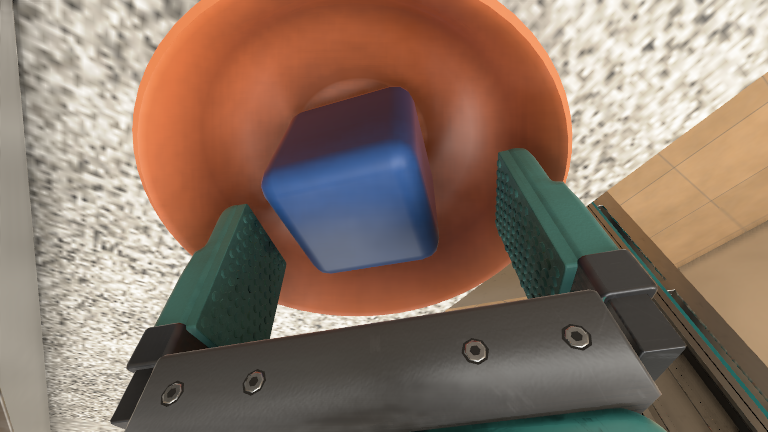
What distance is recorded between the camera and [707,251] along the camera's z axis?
5.322 feet

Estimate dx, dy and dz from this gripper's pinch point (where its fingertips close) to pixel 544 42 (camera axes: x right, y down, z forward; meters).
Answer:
(0.070, -0.073, 0.005)

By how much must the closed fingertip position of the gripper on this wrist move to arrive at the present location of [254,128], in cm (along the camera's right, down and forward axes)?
(-5.4, -3.7, 0.8)

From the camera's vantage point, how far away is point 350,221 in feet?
0.367

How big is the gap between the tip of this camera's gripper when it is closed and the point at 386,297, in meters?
0.060

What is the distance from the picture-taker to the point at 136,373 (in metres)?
0.079

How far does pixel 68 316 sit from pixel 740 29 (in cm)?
44.6

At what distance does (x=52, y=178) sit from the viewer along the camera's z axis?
0.553ft

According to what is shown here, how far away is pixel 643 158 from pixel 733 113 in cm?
144.6

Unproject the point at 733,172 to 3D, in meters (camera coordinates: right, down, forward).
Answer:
(1.396, -0.174, 1.285)

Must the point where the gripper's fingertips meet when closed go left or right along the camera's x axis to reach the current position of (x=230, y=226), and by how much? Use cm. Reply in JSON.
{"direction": "left", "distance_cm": 5.2}

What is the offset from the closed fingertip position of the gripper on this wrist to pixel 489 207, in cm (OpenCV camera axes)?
(5.3, -0.4, 2.3)

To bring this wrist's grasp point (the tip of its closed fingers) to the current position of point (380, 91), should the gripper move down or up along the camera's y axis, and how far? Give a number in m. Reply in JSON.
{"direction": "up", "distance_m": 0.048}

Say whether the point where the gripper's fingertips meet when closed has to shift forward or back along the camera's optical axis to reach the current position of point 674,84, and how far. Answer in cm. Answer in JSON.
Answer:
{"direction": "forward", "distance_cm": 2.0}

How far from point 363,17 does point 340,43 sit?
1.4 centimetres

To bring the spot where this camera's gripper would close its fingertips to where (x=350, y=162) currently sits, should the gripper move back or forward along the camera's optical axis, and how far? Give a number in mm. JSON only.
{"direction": "back", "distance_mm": 33}

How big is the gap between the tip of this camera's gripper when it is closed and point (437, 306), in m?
0.166

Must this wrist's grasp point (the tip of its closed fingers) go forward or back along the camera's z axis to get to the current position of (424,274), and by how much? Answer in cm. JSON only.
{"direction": "forward", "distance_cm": 4.1}

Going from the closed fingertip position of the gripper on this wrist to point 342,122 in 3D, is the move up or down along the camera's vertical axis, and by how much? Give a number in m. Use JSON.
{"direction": "up", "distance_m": 0.033}

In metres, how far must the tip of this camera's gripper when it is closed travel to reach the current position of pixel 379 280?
0.058
